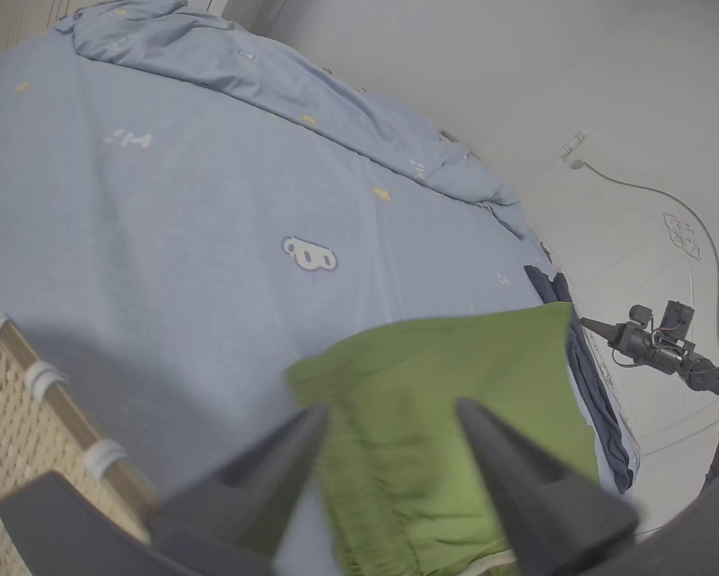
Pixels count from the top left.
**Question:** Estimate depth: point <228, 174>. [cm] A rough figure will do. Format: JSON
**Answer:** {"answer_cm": 21}

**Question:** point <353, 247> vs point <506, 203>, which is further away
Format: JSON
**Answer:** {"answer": "point <506, 203>"}

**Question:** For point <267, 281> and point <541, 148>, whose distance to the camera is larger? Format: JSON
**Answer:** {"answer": "point <541, 148>"}

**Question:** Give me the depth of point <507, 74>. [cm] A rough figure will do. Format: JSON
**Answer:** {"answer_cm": 98}

